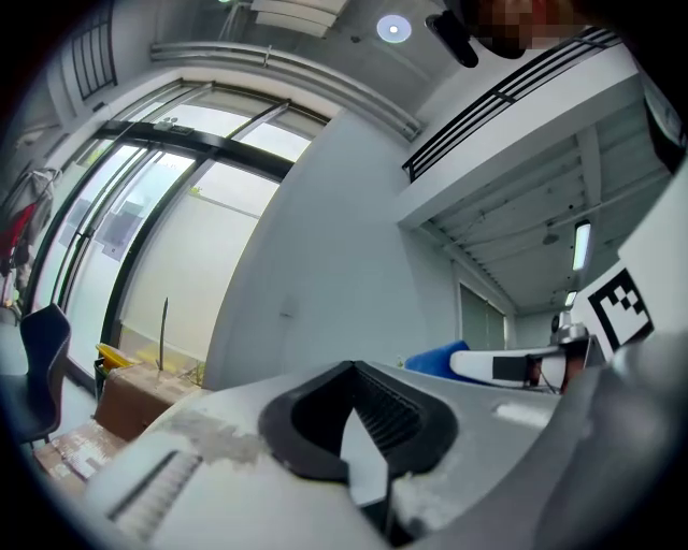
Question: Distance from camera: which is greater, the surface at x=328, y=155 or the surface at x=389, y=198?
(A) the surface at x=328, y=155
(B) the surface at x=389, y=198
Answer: B

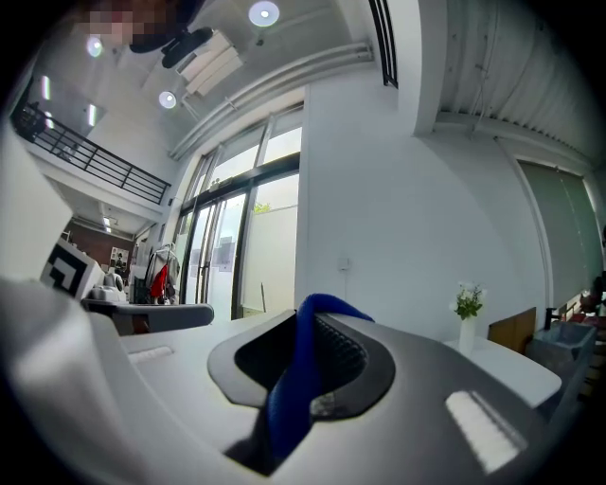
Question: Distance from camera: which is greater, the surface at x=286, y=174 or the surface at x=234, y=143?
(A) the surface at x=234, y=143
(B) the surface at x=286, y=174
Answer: A

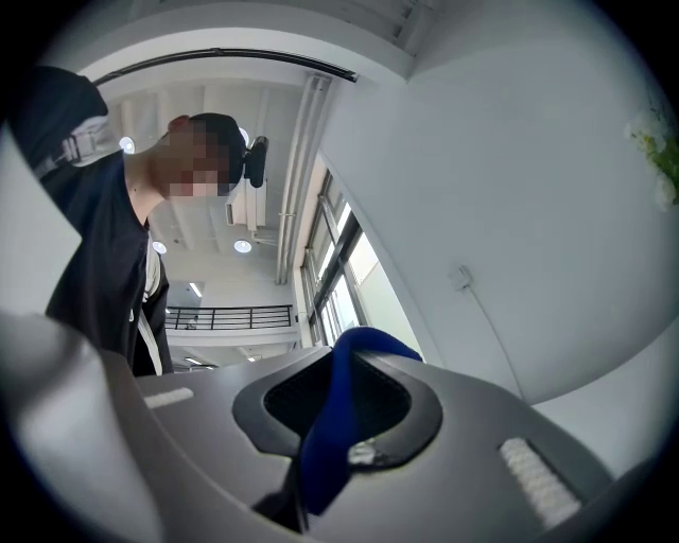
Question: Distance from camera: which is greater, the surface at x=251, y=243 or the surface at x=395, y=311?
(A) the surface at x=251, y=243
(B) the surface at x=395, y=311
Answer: A

